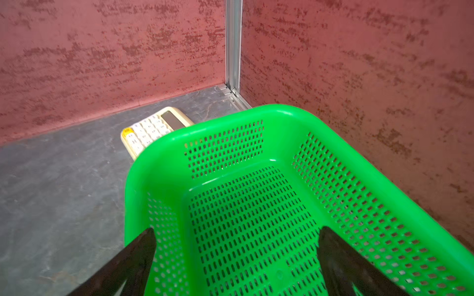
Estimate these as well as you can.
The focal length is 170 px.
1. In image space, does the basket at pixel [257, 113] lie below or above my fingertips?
The basket at pixel [257, 113] appears above the fingertips in the photo.
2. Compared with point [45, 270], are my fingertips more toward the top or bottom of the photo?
The fingertips are nearer the top of the photo than point [45, 270].
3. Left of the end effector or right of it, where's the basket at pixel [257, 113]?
Right, I think.
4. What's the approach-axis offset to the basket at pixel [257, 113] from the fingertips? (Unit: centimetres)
19.1 centimetres.
